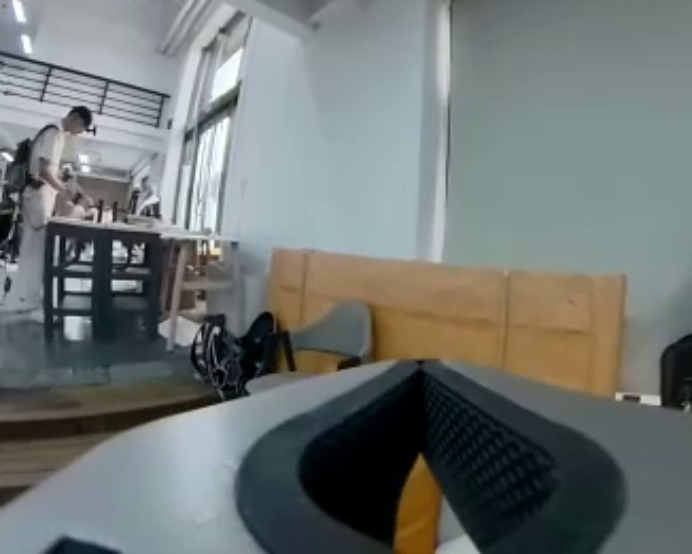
Q: How far from the camera would you say the spot at column 215, row 194 is? Answer in a sentence.
A: The z-distance from the camera to the spot at column 215, row 194 is 14.2 ft.
Q: How do the spot at column 514, row 344 and the spot at column 200, row 175 compare, which is closer to the camera? Answer in a sentence.
A: Between the spot at column 514, row 344 and the spot at column 200, row 175, the one that comes first in depth is the spot at column 514, row 344.
Q: the spot at column 351, row 200 further from lens than the spot at column 669, row 255
A: yes
Q: what depth is the spot at column 168, row 41 at
Answer in a sentence.
A: From the lens, the spot at column 168, row 41 is about 17.6 ft away.
Q: Distance of the spot at column 487, row 54 from the lens? Answer in a sentence.
A: The range from the camera to the spot at column 487, row 54 is 4.0 ft.
Q: How far would I have to move to get from the spot at column 487, row 54 to the spot at column 514, row 344 in a straight line? Answer in a sentence.
A: The segment joining the spot at column 487, row 54 and the spot at column 514, row 344 has a length of 4.6 ft.
